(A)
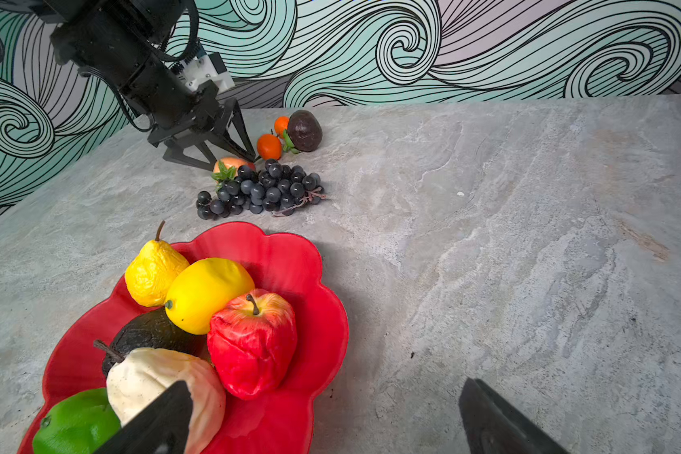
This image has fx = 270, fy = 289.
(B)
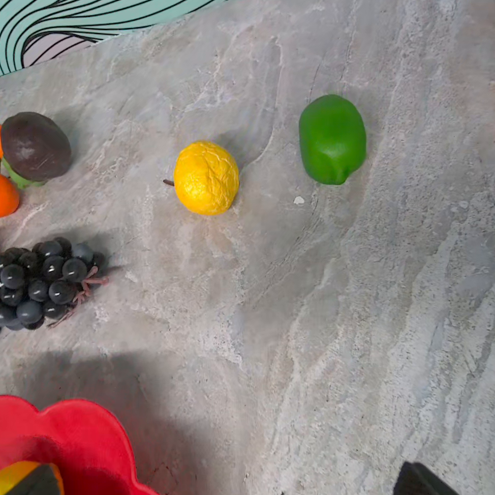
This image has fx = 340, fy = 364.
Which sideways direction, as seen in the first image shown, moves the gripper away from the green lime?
right
